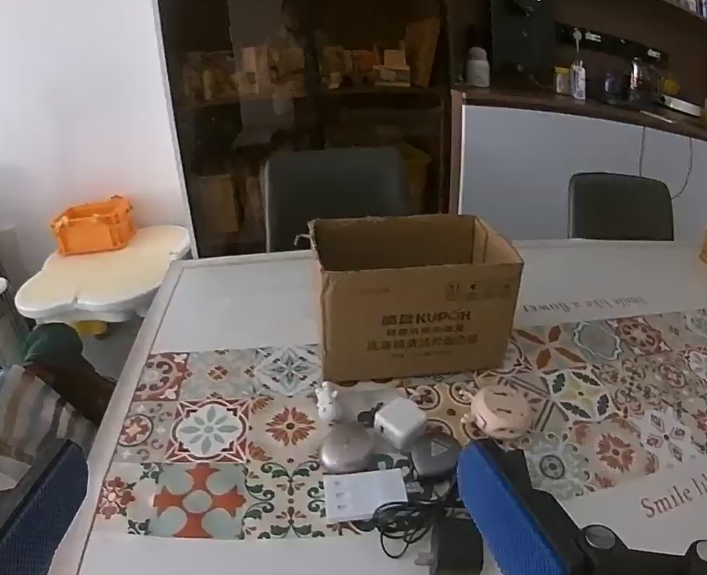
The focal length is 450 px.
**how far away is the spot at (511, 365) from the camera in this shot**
~56 centimetres

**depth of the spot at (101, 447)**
~42 centimetres

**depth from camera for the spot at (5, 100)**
~131 centimetres

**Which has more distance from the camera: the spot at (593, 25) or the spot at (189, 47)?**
the spot at (593, 25)

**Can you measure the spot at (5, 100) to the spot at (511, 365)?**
~196 centimetres

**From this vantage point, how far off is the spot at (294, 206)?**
~110 centimetres

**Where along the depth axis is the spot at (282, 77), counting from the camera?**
~124 centimetres

